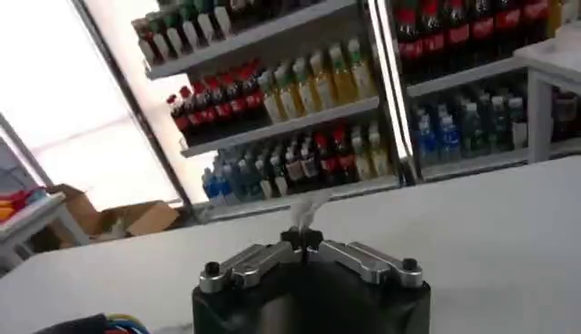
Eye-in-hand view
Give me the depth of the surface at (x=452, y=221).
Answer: 34.3 centimeters
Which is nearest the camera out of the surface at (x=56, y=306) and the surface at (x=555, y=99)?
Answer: the surface at (x=56, y=306)
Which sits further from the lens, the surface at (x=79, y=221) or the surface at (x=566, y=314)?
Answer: the surface at (x=79, y=221)
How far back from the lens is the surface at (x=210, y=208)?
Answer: 150.9 centimeters
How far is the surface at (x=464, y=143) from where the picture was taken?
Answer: 110.6 centimeters
